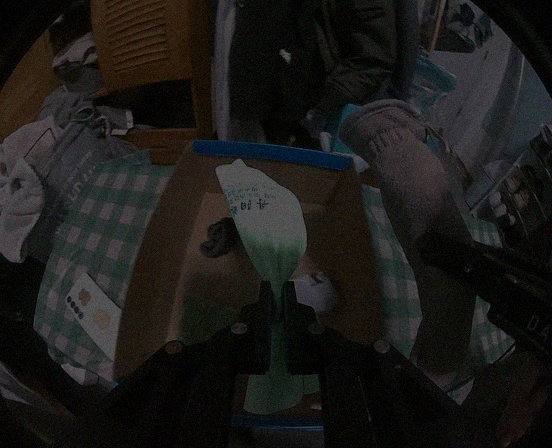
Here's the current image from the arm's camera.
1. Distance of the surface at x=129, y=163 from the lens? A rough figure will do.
I'd estimate 390 mm.
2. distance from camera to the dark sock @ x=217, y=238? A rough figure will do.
273 mm from the camera.
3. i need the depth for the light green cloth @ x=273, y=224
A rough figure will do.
That's 130 mm.
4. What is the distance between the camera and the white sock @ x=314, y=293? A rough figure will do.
Estimated at 237 mm.
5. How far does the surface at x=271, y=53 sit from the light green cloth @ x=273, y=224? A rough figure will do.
Approximately 500 mm.
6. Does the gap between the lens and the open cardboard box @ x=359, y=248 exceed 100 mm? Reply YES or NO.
YES
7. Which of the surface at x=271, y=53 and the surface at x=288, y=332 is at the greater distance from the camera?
The surface at x=271, y=53 is further away.
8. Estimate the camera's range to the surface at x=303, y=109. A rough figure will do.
I'd estimate 517 mm.
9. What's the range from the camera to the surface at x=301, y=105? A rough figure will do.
I'd estimate 502 mm.
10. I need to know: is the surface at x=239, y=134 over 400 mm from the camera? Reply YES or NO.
YES
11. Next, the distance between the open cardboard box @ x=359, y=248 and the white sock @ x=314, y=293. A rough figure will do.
73 mm
